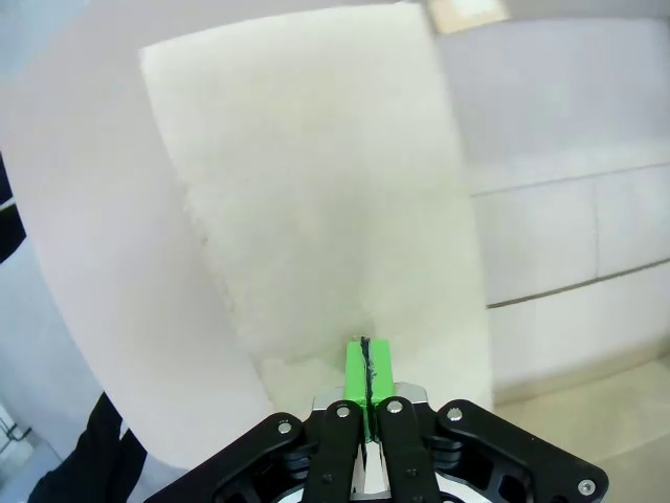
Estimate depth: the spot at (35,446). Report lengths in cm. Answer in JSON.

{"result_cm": 234.6}

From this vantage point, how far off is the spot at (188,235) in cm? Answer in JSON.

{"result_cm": 32.8}

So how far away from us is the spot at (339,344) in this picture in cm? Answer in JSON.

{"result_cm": 19.0}

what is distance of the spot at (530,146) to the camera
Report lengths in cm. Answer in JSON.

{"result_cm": 25.2}

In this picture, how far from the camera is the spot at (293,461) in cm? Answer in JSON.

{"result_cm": 9.5}

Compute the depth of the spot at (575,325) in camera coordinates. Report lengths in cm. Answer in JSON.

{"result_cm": 29.7}

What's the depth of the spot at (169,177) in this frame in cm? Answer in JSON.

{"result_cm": 31.0}

